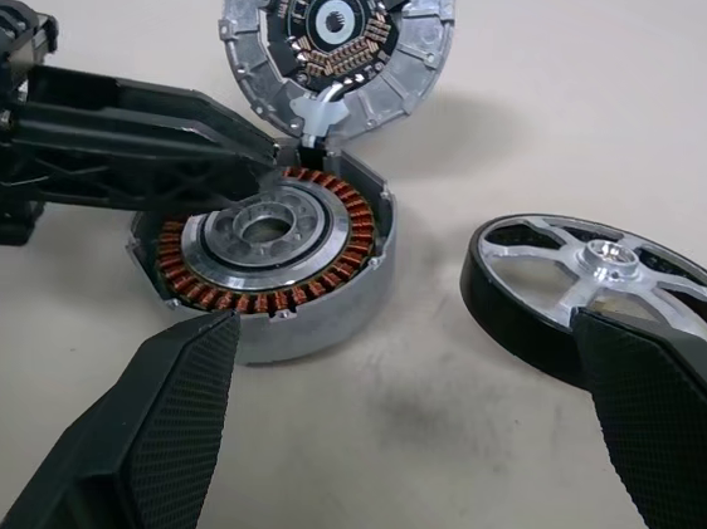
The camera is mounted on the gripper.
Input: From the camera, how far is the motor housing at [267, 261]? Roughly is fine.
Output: Somewhere near 161 millimetres.
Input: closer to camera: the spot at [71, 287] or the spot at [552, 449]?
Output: The spot at [552, 449] is closest.
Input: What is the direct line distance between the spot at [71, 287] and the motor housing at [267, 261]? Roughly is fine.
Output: Approximately 85 millimetres.
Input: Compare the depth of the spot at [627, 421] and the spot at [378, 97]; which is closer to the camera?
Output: The spot at [627, 421], by the look of it.
